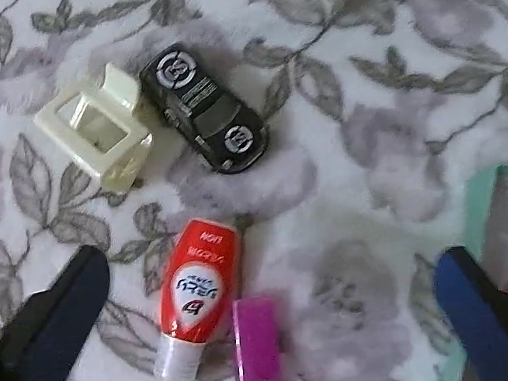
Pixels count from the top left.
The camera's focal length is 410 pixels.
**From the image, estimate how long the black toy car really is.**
Probably 2.7 inches.

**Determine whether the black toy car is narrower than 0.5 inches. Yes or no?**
no

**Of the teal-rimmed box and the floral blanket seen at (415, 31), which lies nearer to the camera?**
The teal-rimmed box is the nearer one.

